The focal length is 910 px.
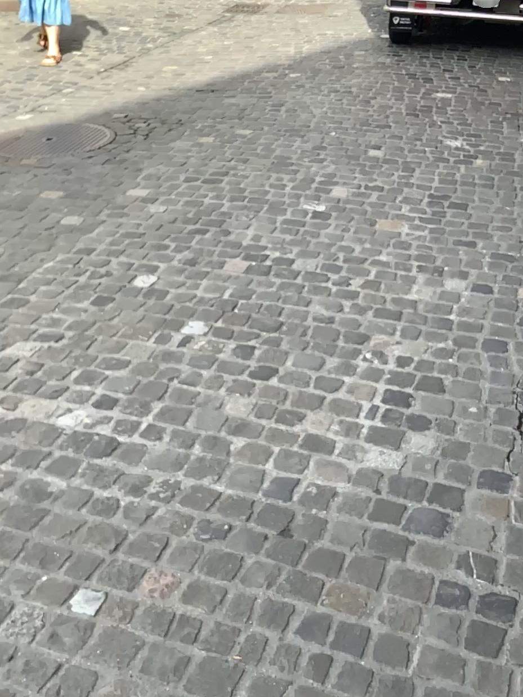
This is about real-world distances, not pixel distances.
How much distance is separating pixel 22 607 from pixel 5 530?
0.89 feet

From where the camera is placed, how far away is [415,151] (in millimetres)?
4769

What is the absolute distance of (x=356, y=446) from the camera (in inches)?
99.6

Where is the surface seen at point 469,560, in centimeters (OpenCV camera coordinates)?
(49, 50, 213)

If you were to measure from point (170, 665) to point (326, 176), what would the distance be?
119 inches

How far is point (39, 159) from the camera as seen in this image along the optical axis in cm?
481

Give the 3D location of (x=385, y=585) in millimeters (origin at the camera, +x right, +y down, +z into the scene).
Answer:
(282, 538, 2061)

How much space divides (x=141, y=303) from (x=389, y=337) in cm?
91

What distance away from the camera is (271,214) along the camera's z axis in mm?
4023

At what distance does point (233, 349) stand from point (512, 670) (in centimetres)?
144

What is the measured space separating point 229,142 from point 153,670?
11.5 feet

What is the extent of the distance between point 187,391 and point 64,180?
2107 mm

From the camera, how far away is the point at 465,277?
3.49 m

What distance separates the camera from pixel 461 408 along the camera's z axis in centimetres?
270

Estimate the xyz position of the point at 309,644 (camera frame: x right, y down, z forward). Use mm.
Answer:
(101, 620, 1913)

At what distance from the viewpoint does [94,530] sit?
87.7 inches

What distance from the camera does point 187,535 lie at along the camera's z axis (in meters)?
2.22

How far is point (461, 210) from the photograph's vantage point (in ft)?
13.4
